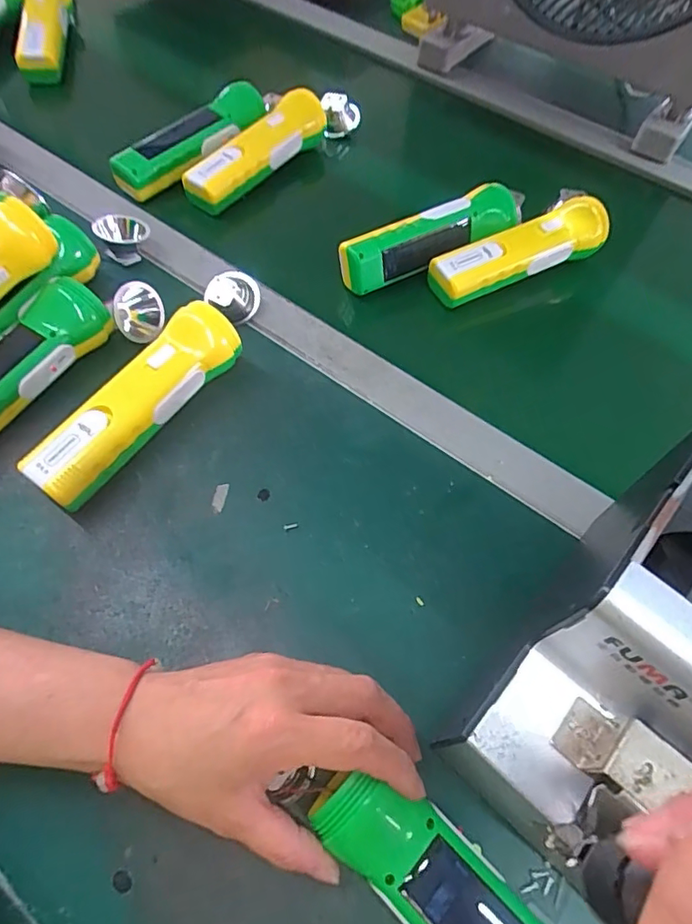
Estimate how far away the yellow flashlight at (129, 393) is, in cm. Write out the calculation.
Opposite edges: (43, 493), (225, 318)
Actual span ~ 17.1 cm
Span in the image = sqrt((225 - 43)**2 + (493 - 318)**2) = 252 px
Focal length ~ 540 px
Distance = focal length * actual span / span in the image = 540 * 17.1 / 252 = 36.6 cm
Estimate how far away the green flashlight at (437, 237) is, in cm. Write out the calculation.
Opposite edges: (340, 274), (523, 199)
Actual span ~ 17.4 cm
Span in the image = sqrt((523 - 340)**2 + (274 - 199)**2) = 198 px
Distance = focal length * actual span / span in the image = 540 * 17.4 / 198 = 47.5 cm
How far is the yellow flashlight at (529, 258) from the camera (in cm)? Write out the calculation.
Opposite edges: (432, 292), (608, 214)
Actual span ~ 17.0 cm
Span in the image = sqrt((608 - 432)**2 + (292 - 214)**2) = 193 px
Distance = focal length * actual span / span in the image = 540 * 17.0 / 193 = 47.6 cm
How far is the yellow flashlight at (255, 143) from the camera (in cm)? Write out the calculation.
Opposite edges: (193, 204), (321, 104)
Actual span ~ 15.9 cm
Span in the image = sqrt((321 - 193)**2 + (204 - 104)**2) = 162 px
Distance = focal length * actual span / span in the image = 540 * 15.9 / 162 = 53.0 cm
